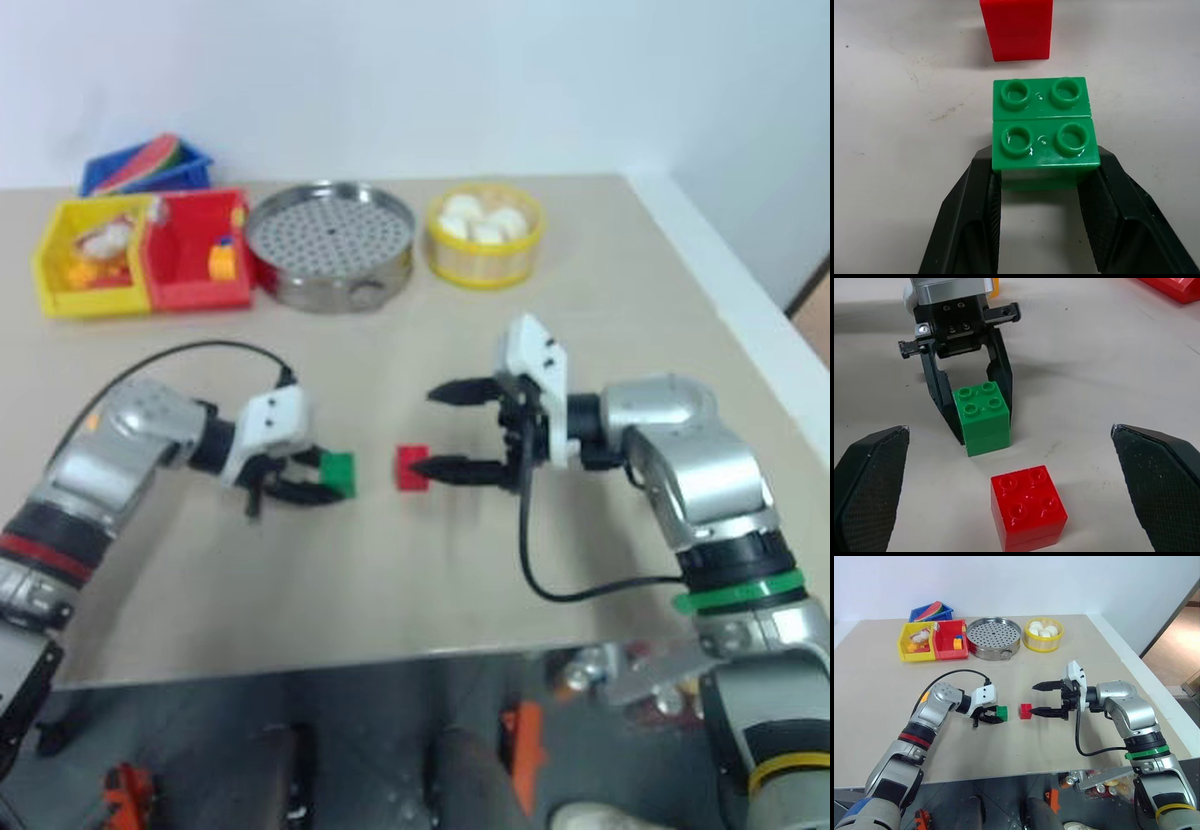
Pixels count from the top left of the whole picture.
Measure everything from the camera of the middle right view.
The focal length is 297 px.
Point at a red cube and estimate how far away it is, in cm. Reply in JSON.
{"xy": [1027, 511], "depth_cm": 14.7}
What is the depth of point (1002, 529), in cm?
15.6
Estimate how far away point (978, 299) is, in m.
0.21
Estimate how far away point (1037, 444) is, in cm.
21.7
